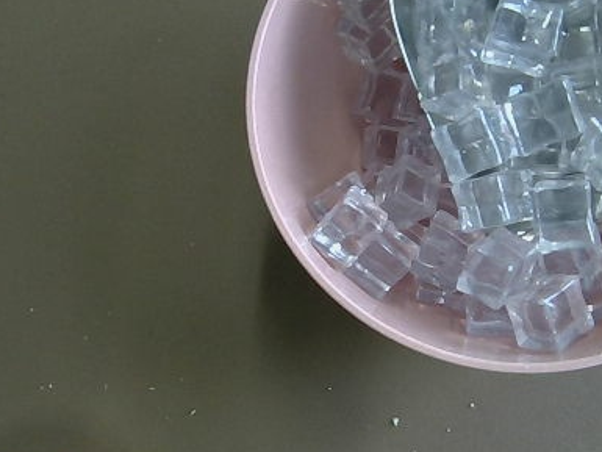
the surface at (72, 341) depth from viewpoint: 0.367m.
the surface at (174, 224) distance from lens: 0.370m.
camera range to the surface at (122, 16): 0.391m.
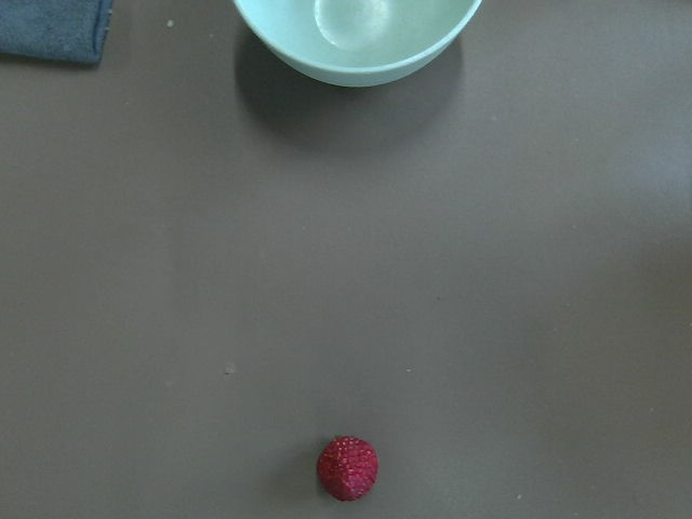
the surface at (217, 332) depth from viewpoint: 0.283m.
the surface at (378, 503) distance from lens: 0.270m.
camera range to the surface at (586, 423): 0.272m.
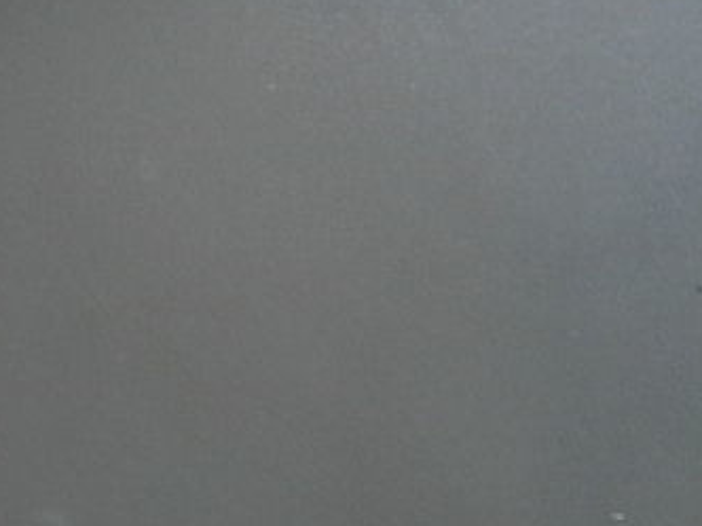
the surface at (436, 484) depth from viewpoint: 0.172m.
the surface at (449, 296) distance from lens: 0.175m.
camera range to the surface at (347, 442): 0.172m.
